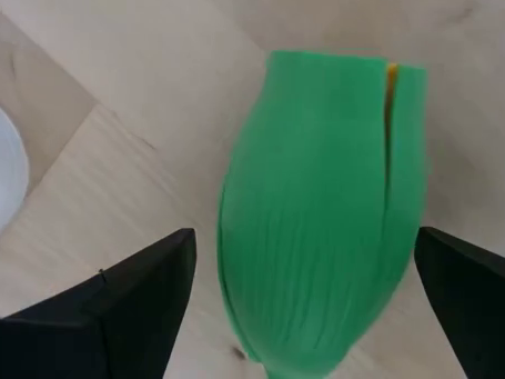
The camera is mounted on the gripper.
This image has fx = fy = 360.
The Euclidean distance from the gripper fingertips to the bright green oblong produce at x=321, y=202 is 0.032m.
